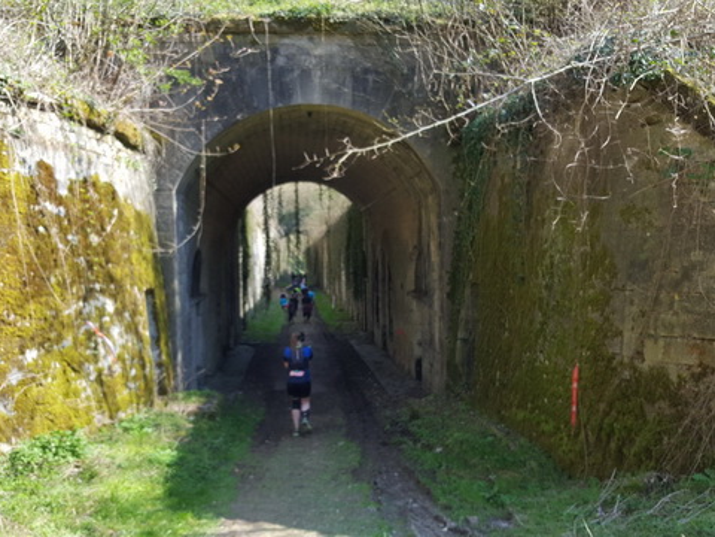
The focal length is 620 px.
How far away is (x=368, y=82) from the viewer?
32.2 ft

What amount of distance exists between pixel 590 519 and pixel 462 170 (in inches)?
241

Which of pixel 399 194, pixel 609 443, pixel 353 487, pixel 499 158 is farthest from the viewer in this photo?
pixel 399 194

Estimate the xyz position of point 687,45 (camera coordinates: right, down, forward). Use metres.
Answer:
(3.17, -2.14, 6.08)

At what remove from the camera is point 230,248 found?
1778cm

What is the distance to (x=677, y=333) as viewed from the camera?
541cm

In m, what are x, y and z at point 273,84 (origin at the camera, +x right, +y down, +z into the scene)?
(-1.32, -2.88, 9.67)

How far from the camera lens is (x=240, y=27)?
372 inches

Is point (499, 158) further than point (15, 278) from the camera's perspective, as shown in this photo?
Yes

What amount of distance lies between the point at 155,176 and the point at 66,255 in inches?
118

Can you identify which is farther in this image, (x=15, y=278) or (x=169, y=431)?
(x=169, y=431)

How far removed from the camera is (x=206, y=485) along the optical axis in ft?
21.6

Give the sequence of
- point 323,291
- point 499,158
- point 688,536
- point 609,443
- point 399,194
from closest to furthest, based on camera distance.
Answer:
point 688,536
point 609,443
point 499,158
point 399,194
point 323,291

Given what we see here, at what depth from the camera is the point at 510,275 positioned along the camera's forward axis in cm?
806

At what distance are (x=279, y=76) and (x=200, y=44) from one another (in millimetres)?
1279

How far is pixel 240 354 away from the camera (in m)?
16.9

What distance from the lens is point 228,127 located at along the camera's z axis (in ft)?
31.9

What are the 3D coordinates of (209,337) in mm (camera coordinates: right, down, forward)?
(-3255, 1519, 13506)

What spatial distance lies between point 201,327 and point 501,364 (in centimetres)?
659

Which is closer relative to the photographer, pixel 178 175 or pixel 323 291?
pixel 178 175

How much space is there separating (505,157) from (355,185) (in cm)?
776

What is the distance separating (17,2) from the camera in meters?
8.58

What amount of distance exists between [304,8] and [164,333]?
5.48 meters
